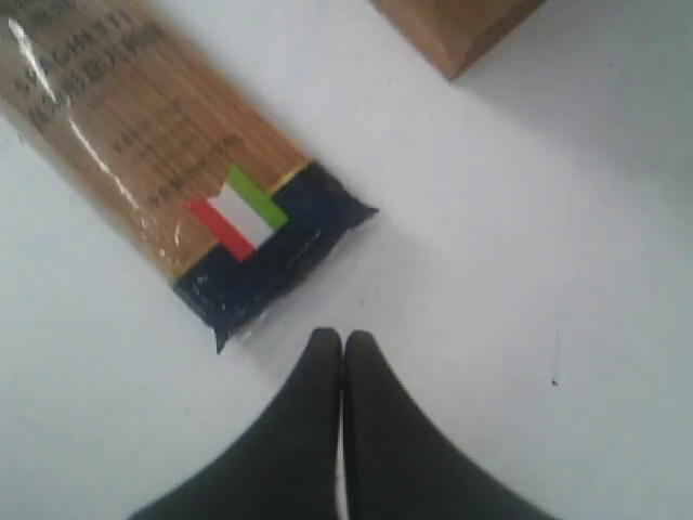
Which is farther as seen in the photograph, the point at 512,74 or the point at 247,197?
the point at 512,74

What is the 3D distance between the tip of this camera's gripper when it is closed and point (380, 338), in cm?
14.4

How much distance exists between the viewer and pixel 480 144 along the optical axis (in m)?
0.281

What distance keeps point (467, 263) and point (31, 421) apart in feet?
0.718

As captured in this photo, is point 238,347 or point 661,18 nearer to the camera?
point 238,347

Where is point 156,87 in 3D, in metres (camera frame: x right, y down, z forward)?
(-0.089, -0.072, 0.253)

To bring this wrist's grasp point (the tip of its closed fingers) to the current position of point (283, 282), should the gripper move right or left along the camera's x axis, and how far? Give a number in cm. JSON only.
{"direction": "left", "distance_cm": 2.8}

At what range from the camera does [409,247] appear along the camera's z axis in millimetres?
270

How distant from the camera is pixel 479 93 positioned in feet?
0.939

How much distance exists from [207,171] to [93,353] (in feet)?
0.332

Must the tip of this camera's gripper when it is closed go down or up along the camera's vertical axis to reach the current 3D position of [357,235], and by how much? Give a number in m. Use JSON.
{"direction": "up", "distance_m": 0.034}

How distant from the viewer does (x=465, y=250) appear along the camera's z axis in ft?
0.889

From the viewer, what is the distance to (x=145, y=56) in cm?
25.7

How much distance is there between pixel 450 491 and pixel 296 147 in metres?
0.221

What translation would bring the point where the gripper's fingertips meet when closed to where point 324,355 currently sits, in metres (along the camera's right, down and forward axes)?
(-0.004, -0.009, -0.015)

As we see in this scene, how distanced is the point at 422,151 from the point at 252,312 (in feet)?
0.393

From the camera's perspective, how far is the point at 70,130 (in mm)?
249

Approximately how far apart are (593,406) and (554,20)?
0.205 m

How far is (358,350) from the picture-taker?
0.109 metres

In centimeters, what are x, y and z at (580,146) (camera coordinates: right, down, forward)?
(12.5, -4.9, 28.4)

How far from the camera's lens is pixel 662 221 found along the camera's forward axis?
11.01 inches

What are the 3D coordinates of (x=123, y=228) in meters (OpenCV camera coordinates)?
(-0.103, -0.005, 0.249)

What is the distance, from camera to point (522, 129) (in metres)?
0.284

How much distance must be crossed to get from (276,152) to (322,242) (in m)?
0.050

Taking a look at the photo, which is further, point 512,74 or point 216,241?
point 512,74
